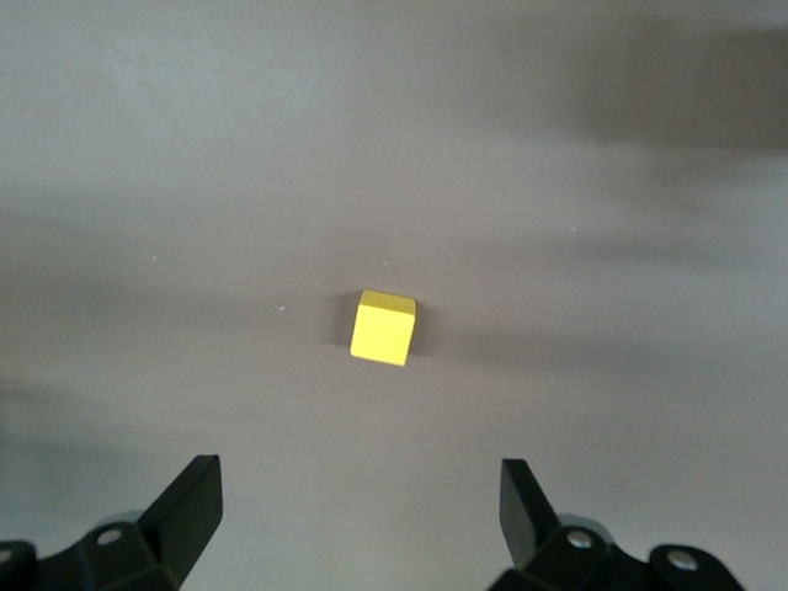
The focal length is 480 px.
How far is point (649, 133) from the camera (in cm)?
40.9
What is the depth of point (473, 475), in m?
0.52
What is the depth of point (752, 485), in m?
0.51
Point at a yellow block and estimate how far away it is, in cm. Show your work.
Location: (383, 329)
Edges: (377, 361), (390, 293)
Apparent size = sqrt((390 - 377)**2 + (361 - 293)**2) = 69 px
Physical size ~ 6.5 cm
Depth = focal length * physical size / apparent size = 480 * 6.5 / 69 = 45.2 cm
